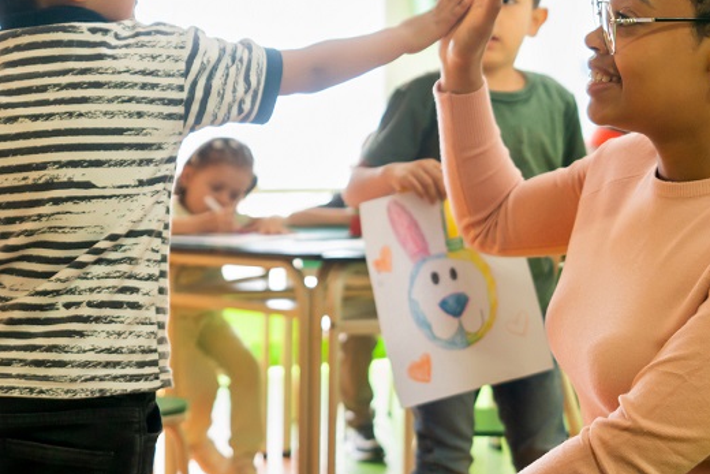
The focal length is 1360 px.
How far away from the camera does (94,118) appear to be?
4.66 feet

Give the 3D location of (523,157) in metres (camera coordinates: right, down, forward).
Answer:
(0.32, -0.15, 2.56)

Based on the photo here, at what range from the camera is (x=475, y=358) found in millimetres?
2492

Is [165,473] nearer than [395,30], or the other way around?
[395,30]

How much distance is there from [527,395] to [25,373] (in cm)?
136

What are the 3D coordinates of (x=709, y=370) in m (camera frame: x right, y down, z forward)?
(0.32, 0.12, 1.20)

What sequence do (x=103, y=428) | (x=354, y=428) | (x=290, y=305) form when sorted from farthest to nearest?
(x=354, y=428)
(x=290, y=305)
(x=103, y=428)

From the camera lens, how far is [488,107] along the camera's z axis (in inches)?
69.1

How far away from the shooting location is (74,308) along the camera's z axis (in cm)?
140

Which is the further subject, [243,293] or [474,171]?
[243,293]

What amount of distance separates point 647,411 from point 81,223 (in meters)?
0.61

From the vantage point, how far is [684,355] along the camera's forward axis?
1220 millimetres

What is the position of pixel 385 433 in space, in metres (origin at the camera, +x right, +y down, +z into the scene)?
(0.11, 0.70, 4.76)

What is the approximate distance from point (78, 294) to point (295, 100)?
579 centimetres

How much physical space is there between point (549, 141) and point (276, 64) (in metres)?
1.22

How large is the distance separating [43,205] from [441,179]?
47.9 inches

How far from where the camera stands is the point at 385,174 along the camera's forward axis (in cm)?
254

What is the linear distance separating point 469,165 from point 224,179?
2496 millimetres

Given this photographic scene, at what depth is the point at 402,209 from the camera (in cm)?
255

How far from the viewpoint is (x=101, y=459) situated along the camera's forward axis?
1.39m

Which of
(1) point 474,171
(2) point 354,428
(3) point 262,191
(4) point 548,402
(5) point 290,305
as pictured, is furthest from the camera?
(3) point 262,191

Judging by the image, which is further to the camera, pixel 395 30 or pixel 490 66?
pixel 490 66

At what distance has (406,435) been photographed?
10.4 ft
